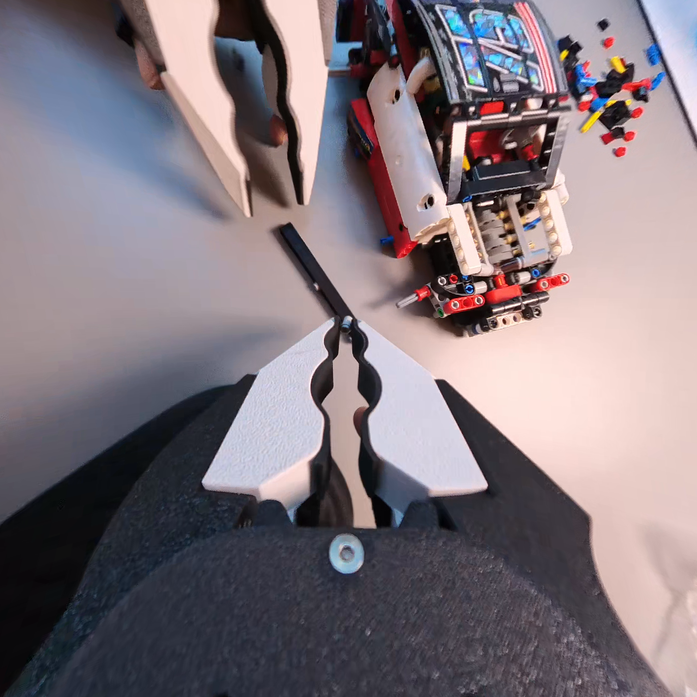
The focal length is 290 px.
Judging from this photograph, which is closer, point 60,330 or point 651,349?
point 60,330

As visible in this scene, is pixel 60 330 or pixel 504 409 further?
pixel 504 409

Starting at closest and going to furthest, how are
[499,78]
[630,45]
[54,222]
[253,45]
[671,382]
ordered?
1. [499,78]
2. [54,222]
3. [253,45]
4. [671,382]
5. [630,45]

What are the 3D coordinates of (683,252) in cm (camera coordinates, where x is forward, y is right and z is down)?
(24.4, 28.0, -8.0)

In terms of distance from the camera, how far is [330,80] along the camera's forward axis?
0.206 meters

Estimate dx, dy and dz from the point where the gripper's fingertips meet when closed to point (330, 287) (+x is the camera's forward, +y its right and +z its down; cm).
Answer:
(2.9, -1.1, -2.3)

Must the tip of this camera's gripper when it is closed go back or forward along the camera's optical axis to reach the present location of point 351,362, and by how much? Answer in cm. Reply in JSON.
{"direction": "forward", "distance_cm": 3.2}

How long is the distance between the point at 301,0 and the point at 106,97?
0.447ft

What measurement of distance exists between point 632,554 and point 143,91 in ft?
1.450

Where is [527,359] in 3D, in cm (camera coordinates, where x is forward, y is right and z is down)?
(20.6, 12.6, 0.8)

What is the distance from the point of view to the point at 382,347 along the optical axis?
0.110m

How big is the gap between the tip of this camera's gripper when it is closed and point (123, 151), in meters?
0.172

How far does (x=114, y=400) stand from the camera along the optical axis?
15.9 cm

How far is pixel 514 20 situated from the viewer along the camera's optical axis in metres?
0.151

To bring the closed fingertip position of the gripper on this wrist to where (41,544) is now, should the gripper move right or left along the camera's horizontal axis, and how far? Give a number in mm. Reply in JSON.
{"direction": "left", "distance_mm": 136}

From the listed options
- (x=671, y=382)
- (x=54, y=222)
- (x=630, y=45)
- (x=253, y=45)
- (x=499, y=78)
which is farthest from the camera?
(x=630, y=45)

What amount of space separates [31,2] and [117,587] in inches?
12.52

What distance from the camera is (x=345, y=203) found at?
0.197 m

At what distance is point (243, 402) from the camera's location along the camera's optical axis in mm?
85

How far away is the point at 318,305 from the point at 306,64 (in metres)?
0.117

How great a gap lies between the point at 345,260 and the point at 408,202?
2.02 inches

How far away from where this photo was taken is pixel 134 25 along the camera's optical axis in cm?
11.0

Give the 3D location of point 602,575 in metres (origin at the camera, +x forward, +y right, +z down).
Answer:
(0.195, 0.170, 0.152)

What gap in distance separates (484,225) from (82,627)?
0.217 meters

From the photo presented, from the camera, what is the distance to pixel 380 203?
196mm

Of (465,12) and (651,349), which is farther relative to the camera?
(651,349)

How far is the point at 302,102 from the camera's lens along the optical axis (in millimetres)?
146
